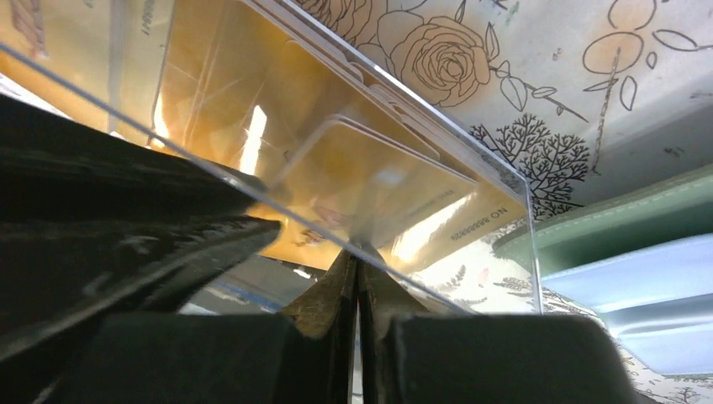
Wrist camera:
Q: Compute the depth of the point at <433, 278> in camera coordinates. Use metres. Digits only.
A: 0.180
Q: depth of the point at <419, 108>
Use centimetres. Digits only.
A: 11.5
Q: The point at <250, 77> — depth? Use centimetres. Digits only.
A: 10.6
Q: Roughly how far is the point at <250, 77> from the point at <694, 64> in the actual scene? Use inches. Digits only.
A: 4.6
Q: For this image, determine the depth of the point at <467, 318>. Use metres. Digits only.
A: 0.034
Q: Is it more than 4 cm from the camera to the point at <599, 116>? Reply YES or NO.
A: YES
